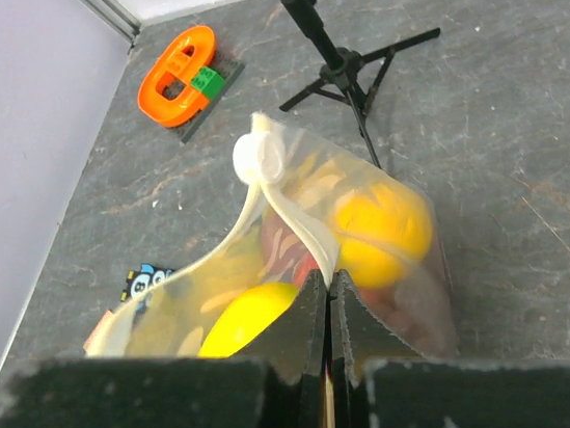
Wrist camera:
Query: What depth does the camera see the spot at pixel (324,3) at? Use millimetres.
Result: 557 mm
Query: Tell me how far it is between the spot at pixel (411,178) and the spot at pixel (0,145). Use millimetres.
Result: 600 mm
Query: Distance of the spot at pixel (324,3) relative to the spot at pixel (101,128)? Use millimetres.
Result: 392 mm
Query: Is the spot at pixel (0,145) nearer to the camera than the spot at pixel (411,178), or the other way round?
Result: the spot at pixel (411,178)
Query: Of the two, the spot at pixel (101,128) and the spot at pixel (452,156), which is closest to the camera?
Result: the spot at pixel (452,156)
